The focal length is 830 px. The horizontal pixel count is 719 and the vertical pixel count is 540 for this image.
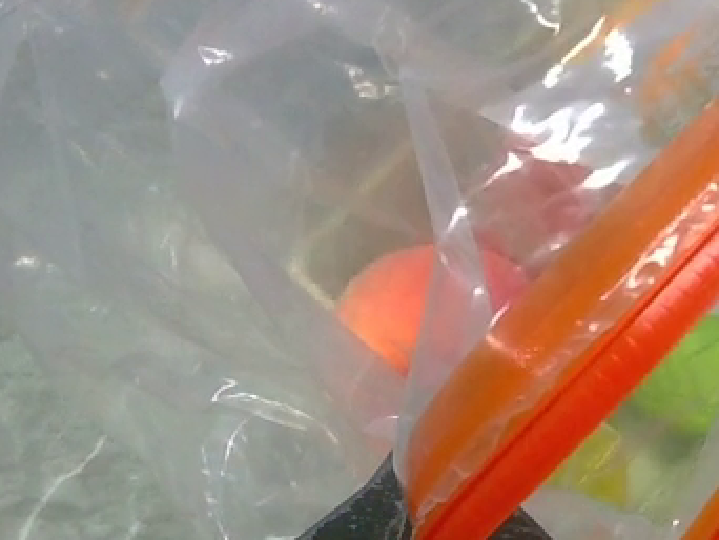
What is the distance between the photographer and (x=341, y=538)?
9.1 cm

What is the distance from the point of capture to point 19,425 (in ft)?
1.380

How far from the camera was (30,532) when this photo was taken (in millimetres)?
406

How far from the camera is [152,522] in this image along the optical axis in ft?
1.334
